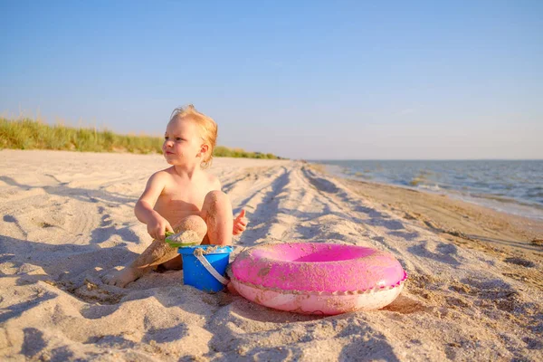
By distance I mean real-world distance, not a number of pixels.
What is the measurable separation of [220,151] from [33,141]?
1926 centimetres

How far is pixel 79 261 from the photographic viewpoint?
286cm

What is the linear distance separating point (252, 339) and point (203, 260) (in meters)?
0.72

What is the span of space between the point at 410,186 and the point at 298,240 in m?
11.0

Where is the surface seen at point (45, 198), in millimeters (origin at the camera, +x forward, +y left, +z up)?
(4398, 2460, -192)

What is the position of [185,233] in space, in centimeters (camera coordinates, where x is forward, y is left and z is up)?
(231, 49, -30)

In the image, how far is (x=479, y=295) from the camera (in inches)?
102

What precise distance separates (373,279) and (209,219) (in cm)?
109

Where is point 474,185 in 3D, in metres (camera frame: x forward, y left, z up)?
(14.34, -7.22, -0.18)

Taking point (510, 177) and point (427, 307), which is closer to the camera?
point (427, 307)

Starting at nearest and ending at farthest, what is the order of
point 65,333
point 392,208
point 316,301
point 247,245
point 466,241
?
point 65,333, point 316,301, point 247,245, point 466,241, point 392,208

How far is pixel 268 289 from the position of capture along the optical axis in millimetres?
2076

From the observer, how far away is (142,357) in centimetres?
147

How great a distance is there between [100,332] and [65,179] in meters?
4.44

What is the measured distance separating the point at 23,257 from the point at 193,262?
139 cm

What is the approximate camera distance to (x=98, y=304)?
2.07 meters

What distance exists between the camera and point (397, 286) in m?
2.17

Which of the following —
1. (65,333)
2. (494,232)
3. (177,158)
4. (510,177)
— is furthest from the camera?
(510,177)

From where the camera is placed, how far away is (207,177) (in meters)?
2.93

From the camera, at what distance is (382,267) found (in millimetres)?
2172

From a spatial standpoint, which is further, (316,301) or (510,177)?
(510,177)

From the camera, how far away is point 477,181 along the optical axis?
53.7ft
